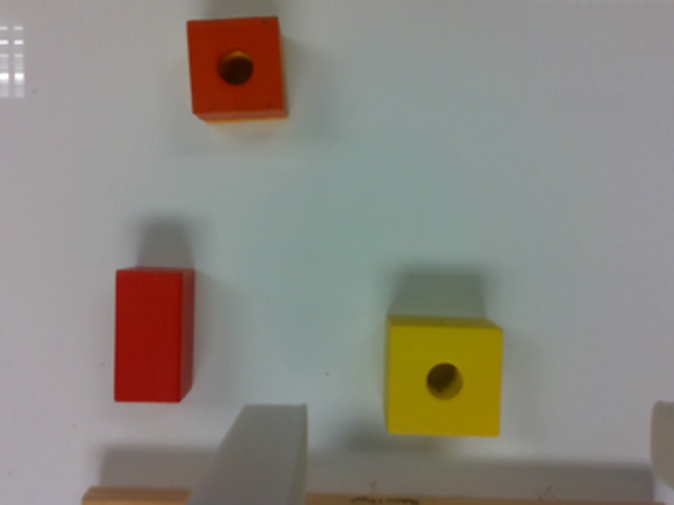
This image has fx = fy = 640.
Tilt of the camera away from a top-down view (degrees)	1
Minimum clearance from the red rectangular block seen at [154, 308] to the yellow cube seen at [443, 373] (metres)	0.087
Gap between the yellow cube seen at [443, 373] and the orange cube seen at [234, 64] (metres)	0.098
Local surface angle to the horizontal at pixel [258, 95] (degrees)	1
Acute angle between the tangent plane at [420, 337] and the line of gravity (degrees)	86
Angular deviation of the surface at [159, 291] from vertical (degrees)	86
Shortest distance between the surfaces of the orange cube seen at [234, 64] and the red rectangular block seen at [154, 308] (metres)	0.066
